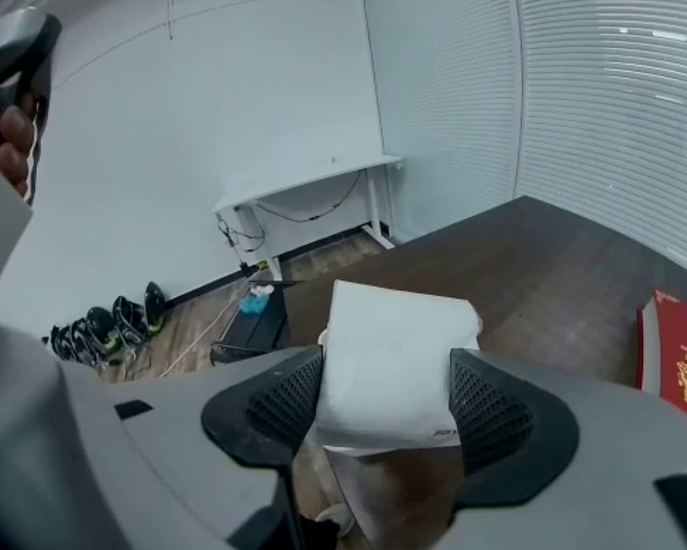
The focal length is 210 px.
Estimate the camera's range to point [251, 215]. 1.35 m
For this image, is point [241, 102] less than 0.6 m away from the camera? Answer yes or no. no
